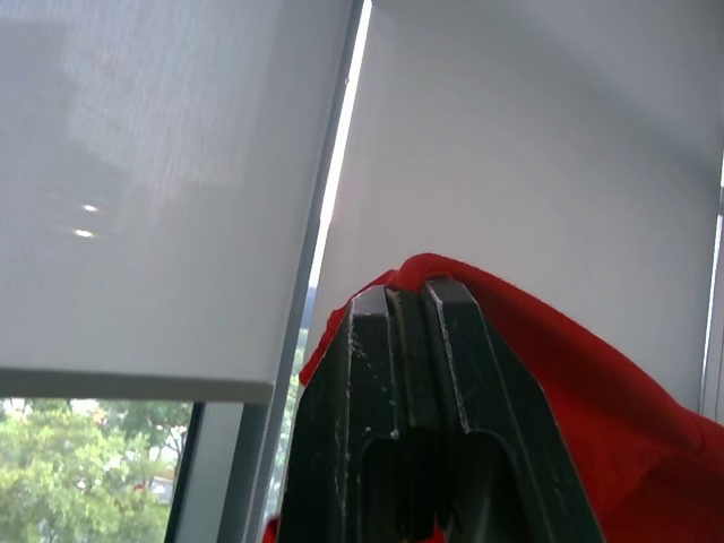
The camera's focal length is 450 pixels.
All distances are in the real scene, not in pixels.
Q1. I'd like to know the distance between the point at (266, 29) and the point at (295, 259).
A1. Approximately 33.2 cm

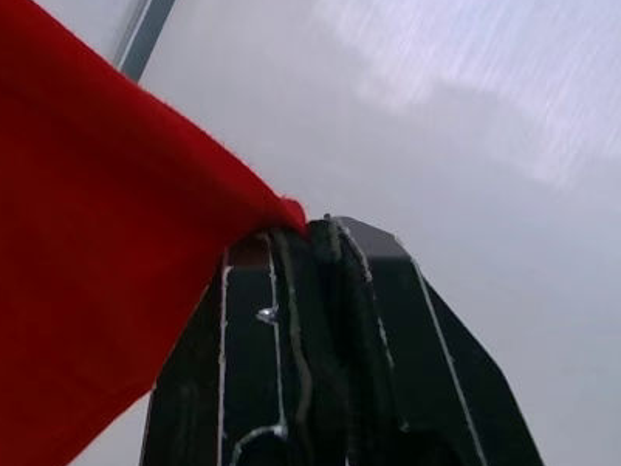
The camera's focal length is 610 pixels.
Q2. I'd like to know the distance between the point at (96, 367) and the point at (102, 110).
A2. Approximately 5.8 cm

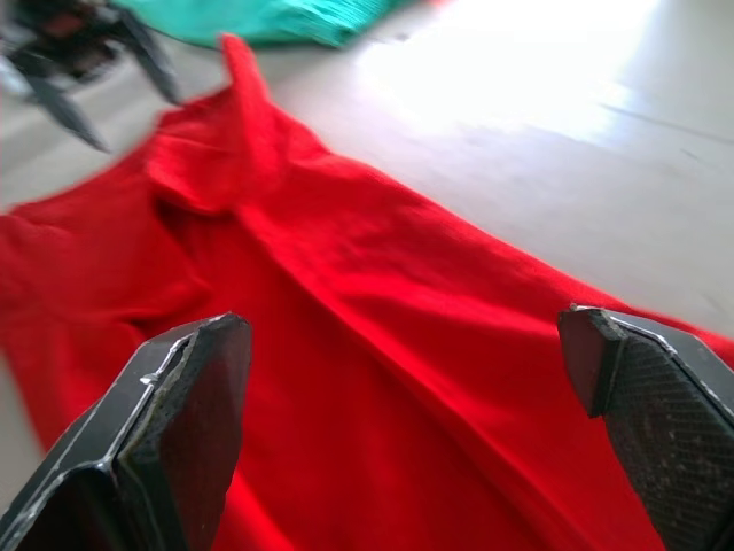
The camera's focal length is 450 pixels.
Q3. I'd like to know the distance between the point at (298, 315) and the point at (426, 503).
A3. Approximately 8.8 cm

